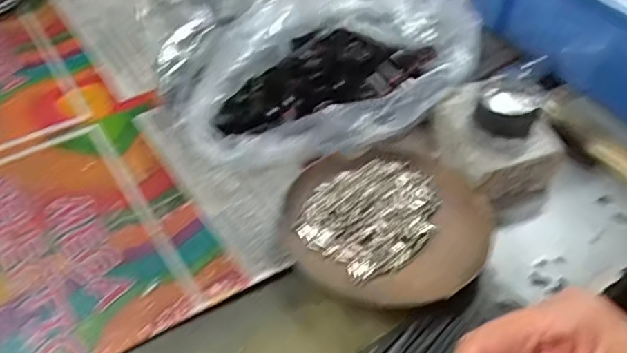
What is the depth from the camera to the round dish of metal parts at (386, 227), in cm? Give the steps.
Edge pixels: (279, 227), (494, 227)
Physical size across the view ≈ 12.5 cm
Apparent size = 494 - 279 = 215 px
Focal length ≈ 530 px
Depth = focal length * physical size / apparent size = 530 * 12.5 / 215 = 30.8 cm
